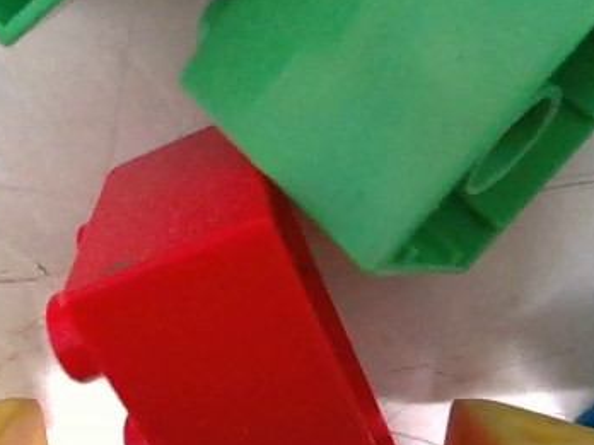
Prompt: Which direction, left or right, would the green brick located at column 420, row 96 need to go to end up on the other side of the red brick located at column 226, row 360 as seen by the camera?
Response: Left.

Prompt: Looking at the front of a transparency of this image, is the red brick located at column 226, row 360 on the right or left of the green brick located at column 420, row 96?
Response: Left.

